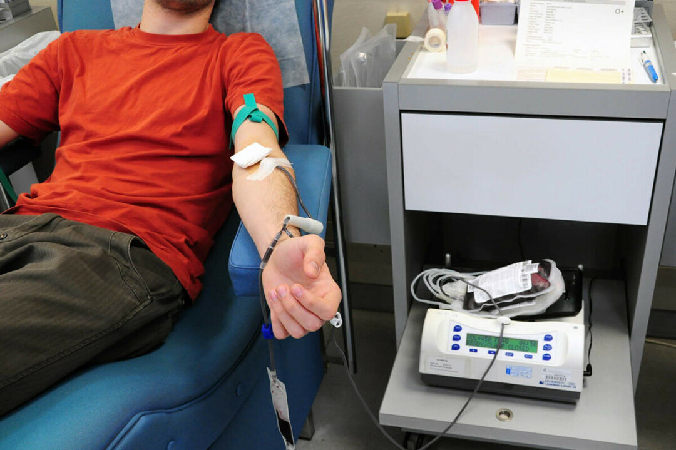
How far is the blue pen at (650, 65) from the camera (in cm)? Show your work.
Edges: (641, 51), (657, 82)
True span parallel to the image plane ≈ 6.5 cm
Span in the image = √((657 − 641)² + (82 − 51)²) = 35 px
Focal length ≈ 680 px
Distance = focal length × true span ÷ span in the image = 680 × 6.5 ÷ 35 = 126.3 cm
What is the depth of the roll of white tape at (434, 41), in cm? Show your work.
Edges: (434, 27), (434, 52)
True span parallel to the image plane ≈ 5.2 cm
Span in the image = 52 − 27 = 25 px
Distance = focal length × true span ÷ span in the image = 680 × 5.2 ÷ 25 = 141.4 cm
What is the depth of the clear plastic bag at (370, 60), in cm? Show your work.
Edges: (365, 27), (365, 88)
True span parallel to the image plane ≈ 14.7 cm
Span in the image = 88 − 27 = 61 px
Distance = focal length × true span ÷ span in the image = 680 × 14.7 ÷ 61 = 163.9 cm
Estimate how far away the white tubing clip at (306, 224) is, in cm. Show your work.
Edges: (284, 218), (323, 230)
True span parallel to the image plane ≈ 6.4 cm
Span in the image = √((323 − 284)² + (230 − 218)²) = 41 px
Distance = focal length × true span ÷ span in the image = 680 × 6.4 ÷ 41 = 106.1 cm
